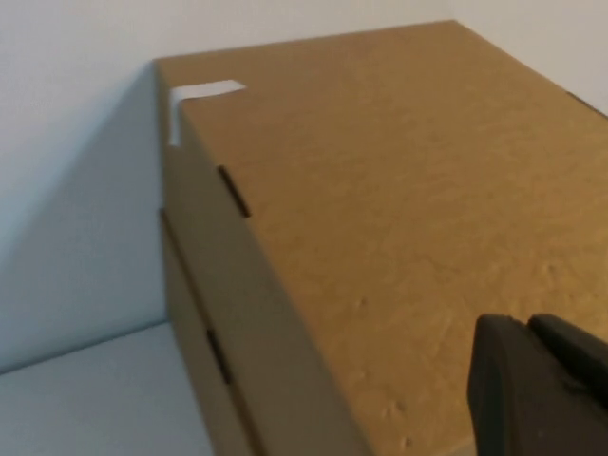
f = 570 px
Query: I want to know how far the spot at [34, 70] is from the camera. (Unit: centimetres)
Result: 38.0cm
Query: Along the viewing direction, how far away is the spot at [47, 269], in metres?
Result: 0.482m
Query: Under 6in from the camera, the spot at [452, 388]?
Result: no
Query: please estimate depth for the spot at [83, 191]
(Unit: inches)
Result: 17.8in
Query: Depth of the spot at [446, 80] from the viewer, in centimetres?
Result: 43.5cm
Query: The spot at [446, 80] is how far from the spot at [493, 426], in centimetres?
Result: 37.6cm
